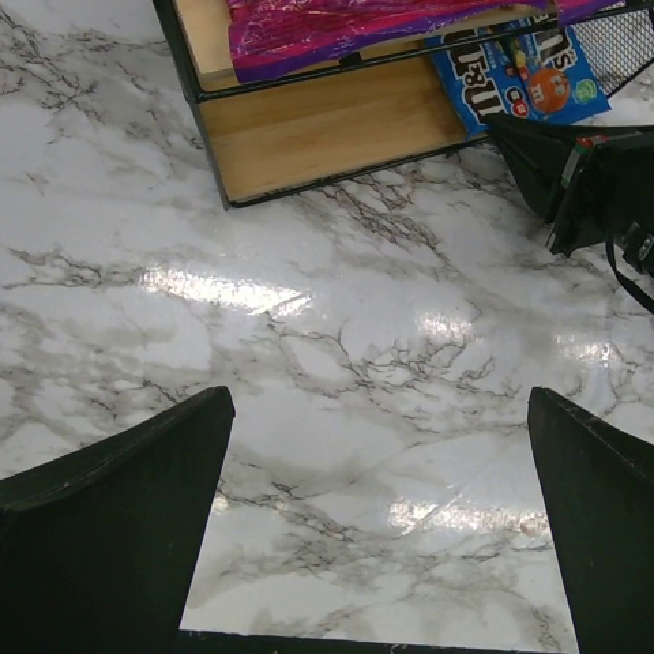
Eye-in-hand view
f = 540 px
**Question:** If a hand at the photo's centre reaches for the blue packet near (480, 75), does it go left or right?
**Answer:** Right

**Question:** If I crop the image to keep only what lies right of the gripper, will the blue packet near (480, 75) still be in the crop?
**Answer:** Yes

